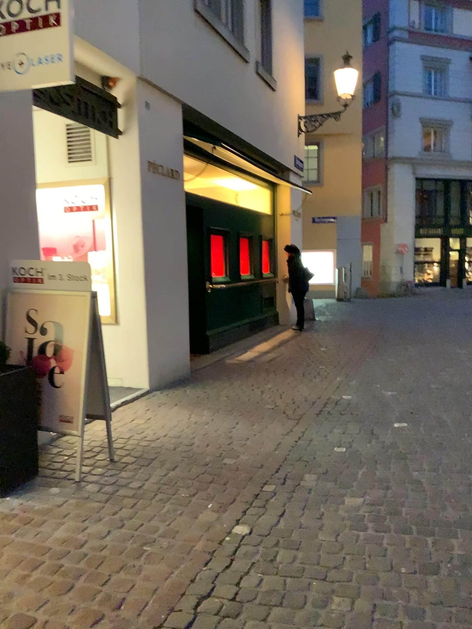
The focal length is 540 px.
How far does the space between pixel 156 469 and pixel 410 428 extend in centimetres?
189

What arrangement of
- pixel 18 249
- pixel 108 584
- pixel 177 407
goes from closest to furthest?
1. pixel 108 584
2. pixel 18 249
3. pixel 177 407

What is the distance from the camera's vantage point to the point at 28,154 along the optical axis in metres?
3.67

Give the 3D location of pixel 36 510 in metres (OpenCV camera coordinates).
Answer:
(-1.06, 1.04, 2.89)

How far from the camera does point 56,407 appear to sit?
3.45 meters

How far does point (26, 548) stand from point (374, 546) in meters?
1.60

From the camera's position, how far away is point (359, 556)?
2360mm

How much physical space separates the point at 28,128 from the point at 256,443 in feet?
8.81

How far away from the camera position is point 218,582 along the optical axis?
2.27 m

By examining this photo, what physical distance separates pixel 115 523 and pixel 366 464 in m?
1.57

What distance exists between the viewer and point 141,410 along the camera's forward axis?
4664 mm

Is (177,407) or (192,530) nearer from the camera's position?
(192,530)

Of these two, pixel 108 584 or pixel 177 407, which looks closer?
pixel 108 584

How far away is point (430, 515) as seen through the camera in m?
2.66

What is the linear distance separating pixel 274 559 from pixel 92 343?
5.94 feet

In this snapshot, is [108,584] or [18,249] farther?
[18,249]

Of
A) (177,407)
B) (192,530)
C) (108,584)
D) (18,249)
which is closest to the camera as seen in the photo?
(108,584)

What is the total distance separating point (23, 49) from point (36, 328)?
5.47 feet

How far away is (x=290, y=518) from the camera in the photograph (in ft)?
9.07

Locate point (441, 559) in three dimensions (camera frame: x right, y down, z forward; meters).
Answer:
(0.86, 1.03, 2.28)

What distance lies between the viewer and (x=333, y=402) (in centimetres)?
483

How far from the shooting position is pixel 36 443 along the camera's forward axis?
3517 millimetres

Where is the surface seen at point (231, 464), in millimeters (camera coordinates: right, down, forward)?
(-32, 972, 3527)
